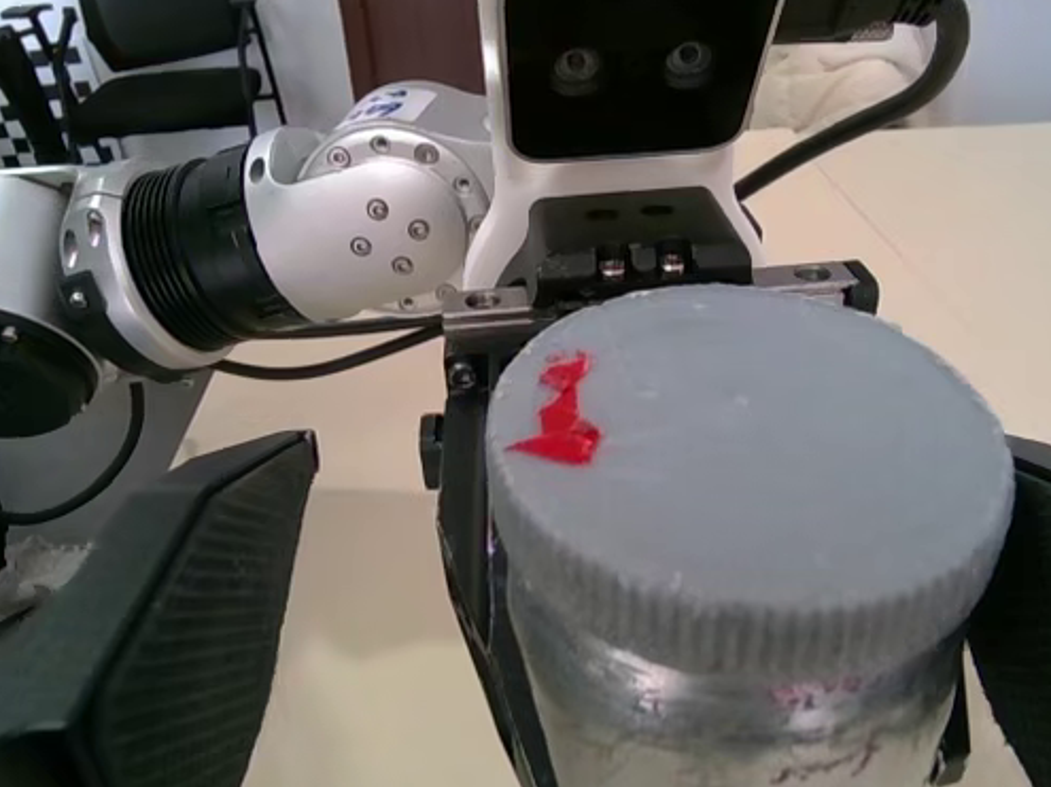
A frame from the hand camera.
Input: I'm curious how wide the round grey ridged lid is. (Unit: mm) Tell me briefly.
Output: Measured across, the round grey ridged lid comes to 45 millimetres.
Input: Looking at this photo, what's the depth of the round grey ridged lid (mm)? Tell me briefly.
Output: The distance between the lens and the round grey ridged lid is 71 millimetres.
